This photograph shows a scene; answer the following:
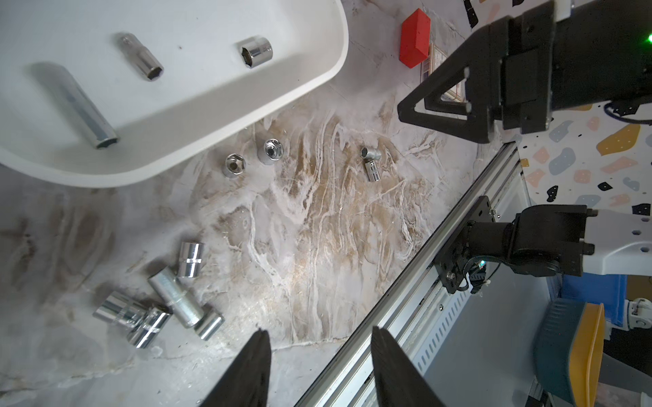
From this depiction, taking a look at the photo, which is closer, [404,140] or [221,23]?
[221,23]

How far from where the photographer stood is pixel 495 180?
48.6 cm

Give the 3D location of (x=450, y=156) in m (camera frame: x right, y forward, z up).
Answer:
(0.227, 0.406, 0.092)

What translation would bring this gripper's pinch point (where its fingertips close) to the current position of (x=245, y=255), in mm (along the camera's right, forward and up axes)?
(-73, 121, 11)

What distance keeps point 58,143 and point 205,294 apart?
139 millimetres

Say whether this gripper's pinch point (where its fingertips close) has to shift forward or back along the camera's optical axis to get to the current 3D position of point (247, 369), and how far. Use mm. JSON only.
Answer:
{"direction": "back", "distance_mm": 24}

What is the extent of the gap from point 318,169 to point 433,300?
0.273 metres

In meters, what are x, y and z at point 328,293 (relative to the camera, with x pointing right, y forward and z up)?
(0.007, 0.264, -0.088)

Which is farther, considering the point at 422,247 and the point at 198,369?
the point at 422,247

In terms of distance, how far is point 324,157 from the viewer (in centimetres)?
26.5

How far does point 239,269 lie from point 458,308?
1.262ft

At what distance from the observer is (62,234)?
15.4 centimetres

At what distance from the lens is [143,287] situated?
17.6 centimetres

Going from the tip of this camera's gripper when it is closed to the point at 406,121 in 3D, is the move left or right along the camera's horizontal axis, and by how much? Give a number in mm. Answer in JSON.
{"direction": "right", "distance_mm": 77}

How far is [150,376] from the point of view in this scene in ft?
0.578

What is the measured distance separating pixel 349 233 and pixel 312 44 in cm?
19.7

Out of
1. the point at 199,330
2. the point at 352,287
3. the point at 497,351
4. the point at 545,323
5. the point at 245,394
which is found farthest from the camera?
the point at 545,323

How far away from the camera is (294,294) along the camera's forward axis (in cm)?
24.1

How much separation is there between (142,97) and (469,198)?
489mm

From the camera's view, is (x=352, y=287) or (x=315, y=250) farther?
(x=352, y=287)

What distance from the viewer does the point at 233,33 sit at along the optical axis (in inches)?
8.39

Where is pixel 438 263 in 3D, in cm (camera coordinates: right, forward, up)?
(18.4, 36.3, -7.6)

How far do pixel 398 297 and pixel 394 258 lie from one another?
0.052 metres

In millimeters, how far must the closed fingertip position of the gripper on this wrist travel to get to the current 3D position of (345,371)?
219

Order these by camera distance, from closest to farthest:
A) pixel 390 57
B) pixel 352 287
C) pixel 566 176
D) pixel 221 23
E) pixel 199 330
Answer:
pixel 199 330
pixel 221 23
pixel 352 287
pixel 390 57
pixel 566 176

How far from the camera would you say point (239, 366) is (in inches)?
2.86

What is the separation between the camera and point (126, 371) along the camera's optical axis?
0.554ft
